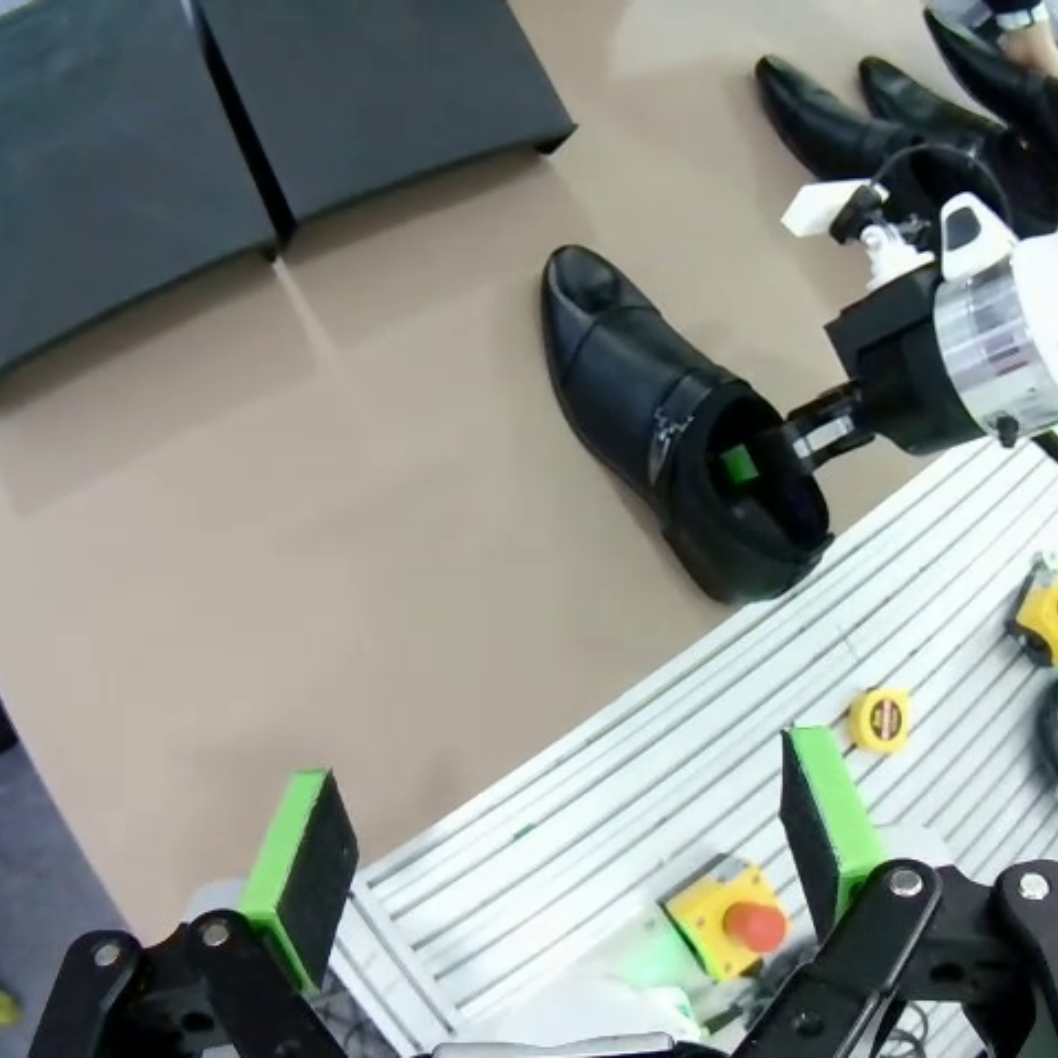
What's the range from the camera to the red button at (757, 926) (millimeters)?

535 mm

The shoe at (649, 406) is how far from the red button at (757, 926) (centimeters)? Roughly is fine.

38 cm

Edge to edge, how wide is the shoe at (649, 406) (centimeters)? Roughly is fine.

10 cm

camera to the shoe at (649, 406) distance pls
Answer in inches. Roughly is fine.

19 in

